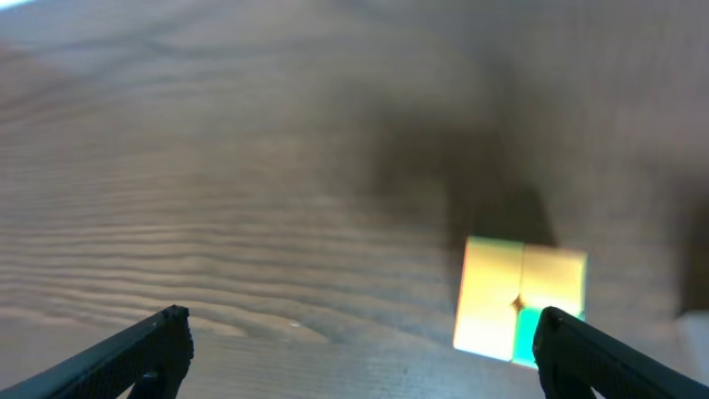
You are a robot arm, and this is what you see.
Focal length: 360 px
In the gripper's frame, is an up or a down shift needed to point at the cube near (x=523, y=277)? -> Down
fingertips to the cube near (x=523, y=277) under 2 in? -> No
